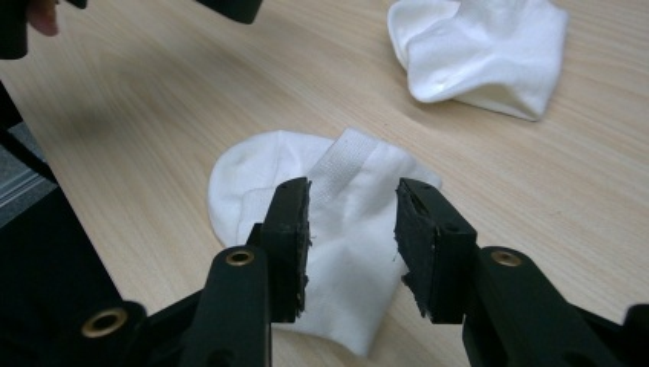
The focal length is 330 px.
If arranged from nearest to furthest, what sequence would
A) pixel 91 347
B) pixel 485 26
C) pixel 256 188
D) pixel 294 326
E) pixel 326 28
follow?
pixel 91 347 < pixel 294 326 < pixel 256 188 < pixel 485 26 < pixel 326 28

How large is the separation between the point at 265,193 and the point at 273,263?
0.298 ft

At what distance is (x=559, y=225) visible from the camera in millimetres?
142

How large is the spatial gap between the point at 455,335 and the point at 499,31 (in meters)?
0.16

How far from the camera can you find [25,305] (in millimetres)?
235

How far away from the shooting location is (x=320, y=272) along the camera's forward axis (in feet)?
0.44

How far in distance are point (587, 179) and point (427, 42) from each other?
0.340ft

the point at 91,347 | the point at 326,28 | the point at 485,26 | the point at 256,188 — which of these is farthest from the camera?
the point at 326,28

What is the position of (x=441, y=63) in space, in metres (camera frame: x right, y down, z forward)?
(0.064, -0.065, 0.180)

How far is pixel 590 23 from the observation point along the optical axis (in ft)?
0.68

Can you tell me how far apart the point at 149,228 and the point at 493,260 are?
16.0cm

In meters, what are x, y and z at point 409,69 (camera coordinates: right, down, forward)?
(0.045, -0.060, 0.176)

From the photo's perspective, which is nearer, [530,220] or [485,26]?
[530,220]

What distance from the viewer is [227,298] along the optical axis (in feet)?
0.19

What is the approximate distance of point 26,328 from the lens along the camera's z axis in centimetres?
22.6

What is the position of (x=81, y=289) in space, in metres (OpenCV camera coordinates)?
(-0.175, 0.077, 0.239)

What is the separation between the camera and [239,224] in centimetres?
15.6

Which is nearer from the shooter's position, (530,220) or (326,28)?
(530,220)

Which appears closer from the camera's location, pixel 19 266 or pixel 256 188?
pixel 256 188

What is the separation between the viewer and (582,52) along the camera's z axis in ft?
0.64

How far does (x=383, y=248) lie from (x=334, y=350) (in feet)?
0.14

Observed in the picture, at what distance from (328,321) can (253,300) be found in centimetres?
8.0

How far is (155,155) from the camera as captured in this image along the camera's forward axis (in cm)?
19.4
